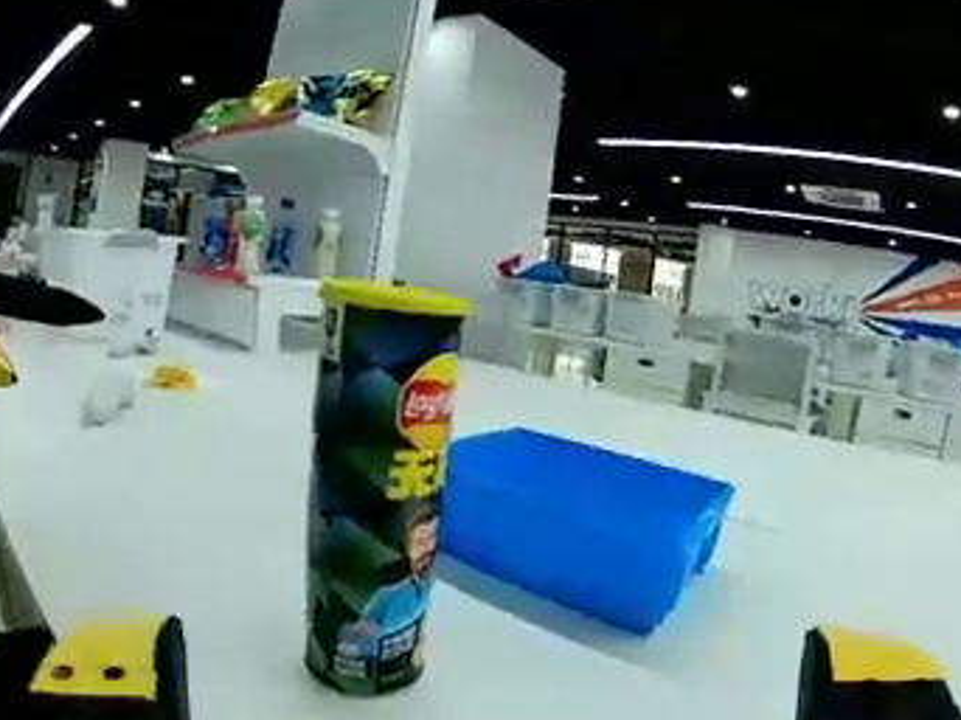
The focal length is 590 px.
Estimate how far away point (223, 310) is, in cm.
127.1
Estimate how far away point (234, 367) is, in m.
1.052
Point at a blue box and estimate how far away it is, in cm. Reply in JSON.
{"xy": [583, 521], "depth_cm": 37.4}
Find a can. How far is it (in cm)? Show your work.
Location: (380, 490)
Edges: (310, 484), (442, 493)
Size in the image = √((442 − 310)² + (493 − 484)²) = 132 px
Physical size ≈ 6.1 cm
Depth = focal length × physical size ÷ size in the image = 590 × 6.1 ÷ 132 = 27.3 cm
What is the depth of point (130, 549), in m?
0.356
